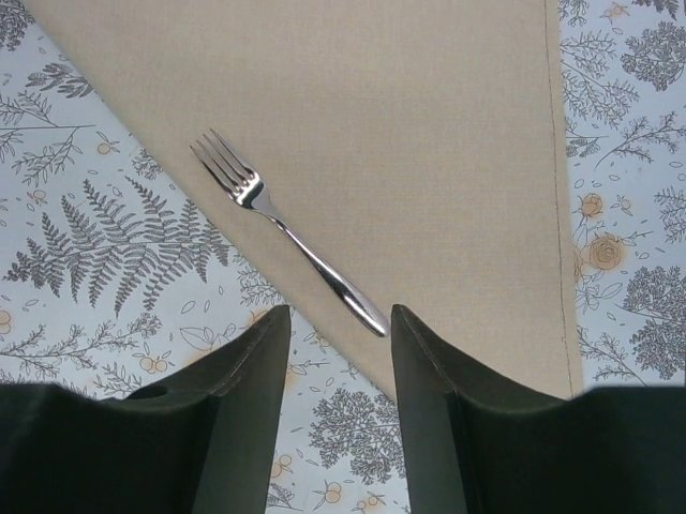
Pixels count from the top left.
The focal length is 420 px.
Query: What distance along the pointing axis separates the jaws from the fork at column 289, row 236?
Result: around 13.3 cm
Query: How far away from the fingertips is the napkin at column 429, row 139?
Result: around 22.0 cm
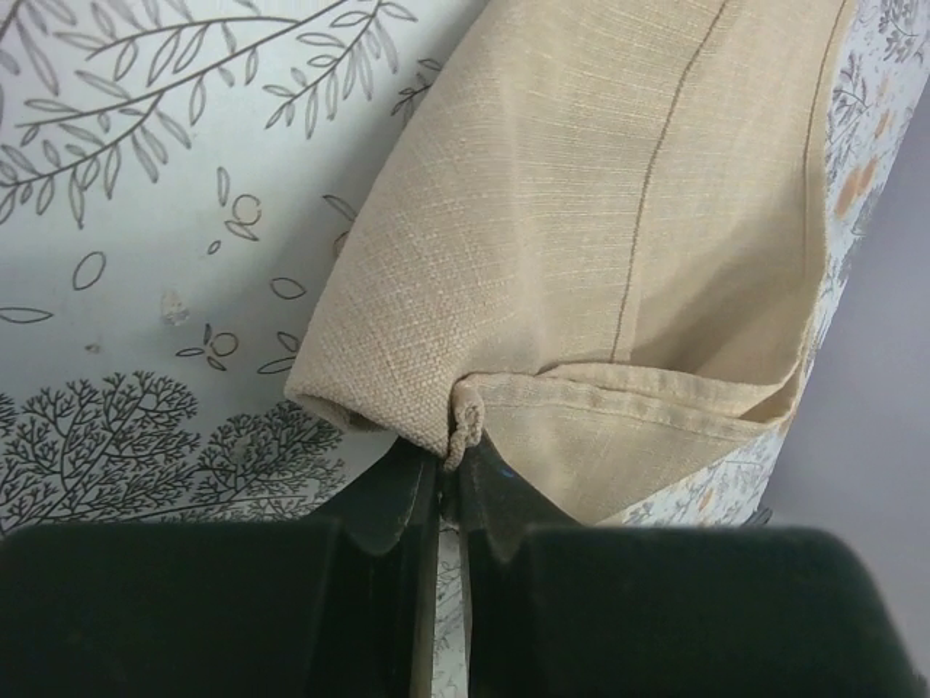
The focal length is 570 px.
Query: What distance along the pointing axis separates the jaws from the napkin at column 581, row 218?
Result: around 7.2 cm
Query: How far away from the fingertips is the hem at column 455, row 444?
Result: around 2.2 cm
